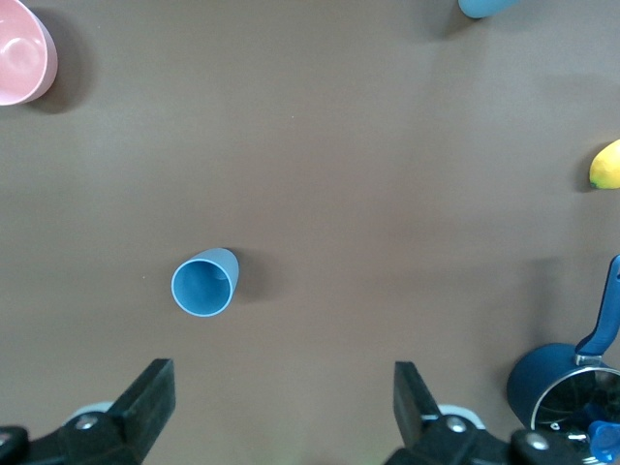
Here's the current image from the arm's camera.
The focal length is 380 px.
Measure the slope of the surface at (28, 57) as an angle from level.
Approximately 2 degrees
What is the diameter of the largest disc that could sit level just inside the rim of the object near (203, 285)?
Approximately 68mm
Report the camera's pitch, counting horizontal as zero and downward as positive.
Approximately 78 degrees
